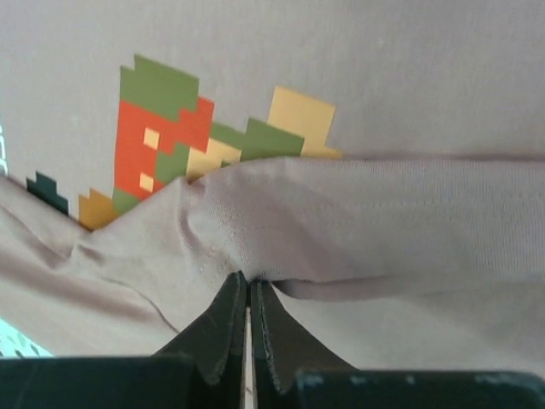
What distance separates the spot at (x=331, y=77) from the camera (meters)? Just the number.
0.139
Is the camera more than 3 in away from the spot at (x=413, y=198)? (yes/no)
yes
